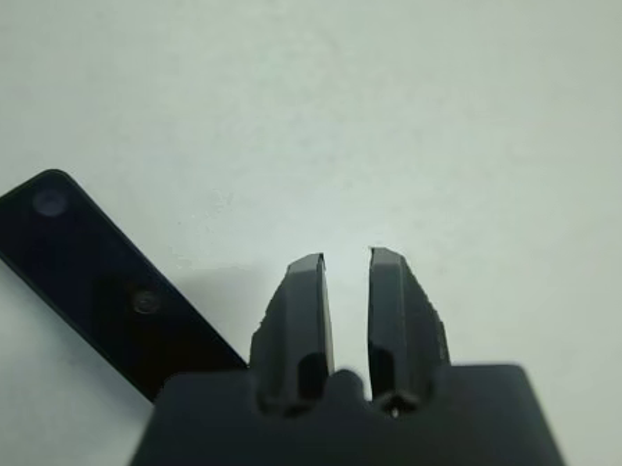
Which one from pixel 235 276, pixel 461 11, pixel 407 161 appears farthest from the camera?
pixel 461 11

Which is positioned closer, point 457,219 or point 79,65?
point 79,65

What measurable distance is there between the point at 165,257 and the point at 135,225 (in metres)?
0.014

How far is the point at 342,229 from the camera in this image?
0.580 feet

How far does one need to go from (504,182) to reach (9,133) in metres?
0.213

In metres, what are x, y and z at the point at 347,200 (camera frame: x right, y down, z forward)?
(0.016, -0.014, 0.180)

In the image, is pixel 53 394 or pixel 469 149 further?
pixel 469 149

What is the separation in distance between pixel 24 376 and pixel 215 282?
0.204 ft

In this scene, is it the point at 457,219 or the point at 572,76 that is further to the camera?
the point at 572,76

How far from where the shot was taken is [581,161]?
250mm

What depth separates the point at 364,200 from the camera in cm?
18.3

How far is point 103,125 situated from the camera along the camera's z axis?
0.487ft

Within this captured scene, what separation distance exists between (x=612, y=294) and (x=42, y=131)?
12.08 inches

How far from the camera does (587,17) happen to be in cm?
27.4

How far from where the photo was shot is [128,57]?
0.509ft

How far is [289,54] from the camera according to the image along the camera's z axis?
180mm

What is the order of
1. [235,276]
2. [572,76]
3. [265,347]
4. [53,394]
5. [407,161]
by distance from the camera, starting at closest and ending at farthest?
[265,347] < [53,394] < [235,276] < [407,161] < [572,76]

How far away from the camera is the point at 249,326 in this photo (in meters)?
0.155

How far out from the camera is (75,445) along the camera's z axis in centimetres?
12.9

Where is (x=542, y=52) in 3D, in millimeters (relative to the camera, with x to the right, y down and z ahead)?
(139, -109, 248)

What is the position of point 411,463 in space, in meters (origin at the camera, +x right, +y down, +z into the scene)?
(0.012, 0.028, 0.046)

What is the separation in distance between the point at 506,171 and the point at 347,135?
98mm

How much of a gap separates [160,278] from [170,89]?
0.225ft
